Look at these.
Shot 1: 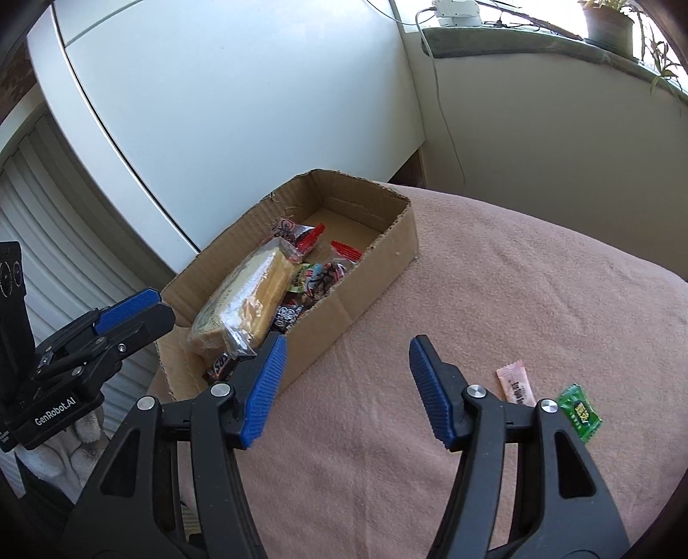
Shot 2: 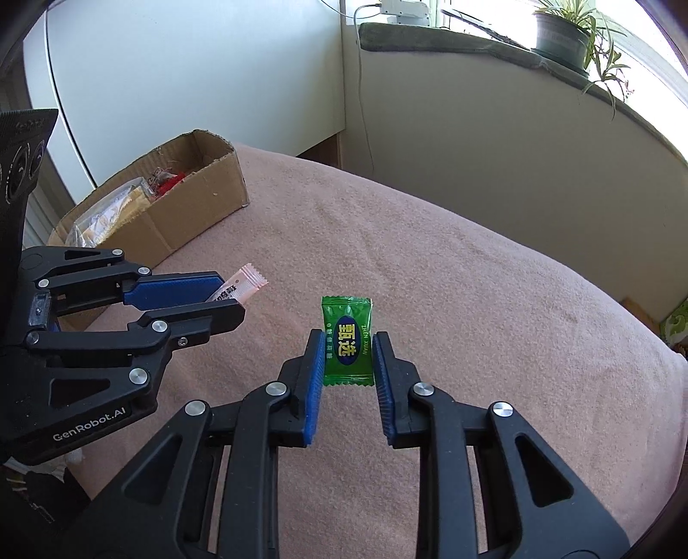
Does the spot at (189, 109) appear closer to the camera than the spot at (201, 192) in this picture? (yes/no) No.
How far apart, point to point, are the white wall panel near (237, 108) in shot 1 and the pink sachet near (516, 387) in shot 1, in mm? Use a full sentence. The white wall panel near (237, 108) in shot 1 and the pink sachet near (516, 387) in shot 1 sit about 405 mm from each other.
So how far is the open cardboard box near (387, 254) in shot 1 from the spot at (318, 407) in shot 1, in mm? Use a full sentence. The direct distance between the open cardboard box near (387, 254) in shot 1 and the spot at (318, 407) in shot 1 works out to 134 mm.
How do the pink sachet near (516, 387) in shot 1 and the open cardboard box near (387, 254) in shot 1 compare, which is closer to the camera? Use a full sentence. For the pink sachet near (516, 387) in shot 1 versus the open cardboard box near (387, 254) in shot 1, closer to the camera is the pink sachet.
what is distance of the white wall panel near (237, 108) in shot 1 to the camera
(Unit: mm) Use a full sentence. The z-distance from the camera to the white wall panel near (237, 108) in shot 1 is 267 mm.
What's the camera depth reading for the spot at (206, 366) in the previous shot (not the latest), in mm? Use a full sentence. The spot at (206, 366) in the previous shot (not the latest) appears at a camera distance of 241 mm.
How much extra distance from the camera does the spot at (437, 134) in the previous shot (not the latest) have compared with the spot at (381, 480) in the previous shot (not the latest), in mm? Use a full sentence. Compared with the spot at (381, 480) in the previous shot (not the latest), the spot at (437, 134) in the previous shot (not the latest) is farther from the lens by 460 mm.
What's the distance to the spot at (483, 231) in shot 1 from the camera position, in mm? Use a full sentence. The scene depth at the spot at (483, 231) in shot 1 is 243 mm.
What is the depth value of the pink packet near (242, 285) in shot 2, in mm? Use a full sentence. The estimated depth of the pink packet near (242, 285) in shot 2 from the camera is 137 mm.
